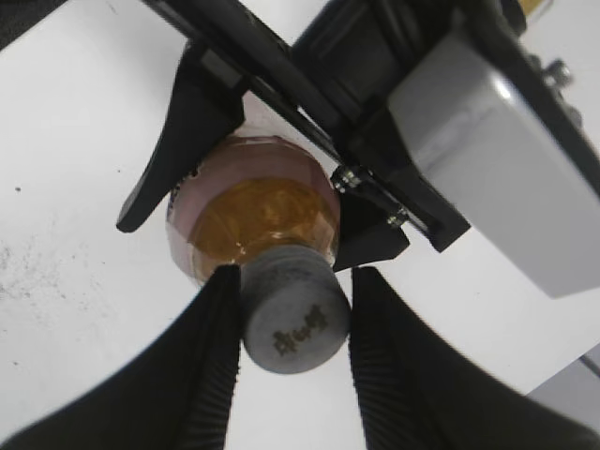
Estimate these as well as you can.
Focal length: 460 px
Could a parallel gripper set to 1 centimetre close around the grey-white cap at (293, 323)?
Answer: no
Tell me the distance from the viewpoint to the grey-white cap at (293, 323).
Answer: 10.6 centimetres
